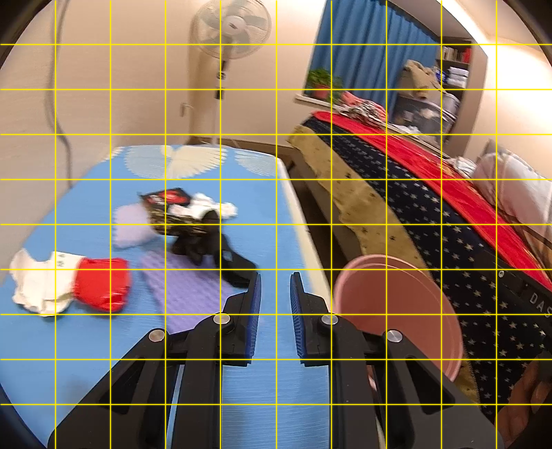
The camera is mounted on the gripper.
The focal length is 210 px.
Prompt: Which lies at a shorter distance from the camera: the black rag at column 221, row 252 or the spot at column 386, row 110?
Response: The black rag at column 221, row 252 is nearer the lens.

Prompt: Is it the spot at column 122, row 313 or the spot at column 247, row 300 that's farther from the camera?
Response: The spot at column 122, row 313 is the farther one.

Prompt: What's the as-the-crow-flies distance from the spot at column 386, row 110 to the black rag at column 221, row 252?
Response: approx 2.672 m

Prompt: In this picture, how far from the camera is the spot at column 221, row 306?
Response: I'd estimate 0.194 m.

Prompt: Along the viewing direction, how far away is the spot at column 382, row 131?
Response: I'd estimate 0.924 m.

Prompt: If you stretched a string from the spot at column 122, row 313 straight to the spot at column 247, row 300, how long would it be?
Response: approx 0.169 m

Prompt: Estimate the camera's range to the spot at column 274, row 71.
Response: The depth is 1.216 m.

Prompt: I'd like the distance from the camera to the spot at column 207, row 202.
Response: Maybe 0.298 m.

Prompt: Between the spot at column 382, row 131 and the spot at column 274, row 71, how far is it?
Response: It's about 0.865 m.

